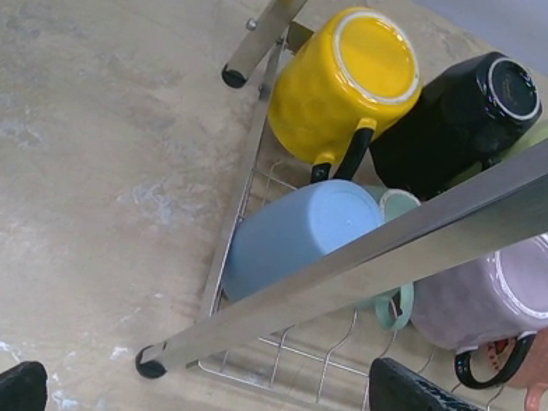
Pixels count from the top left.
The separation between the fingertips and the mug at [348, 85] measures 27 cm.
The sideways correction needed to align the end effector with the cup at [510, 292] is 19 cm right.
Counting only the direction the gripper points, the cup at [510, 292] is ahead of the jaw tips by 16 cm.
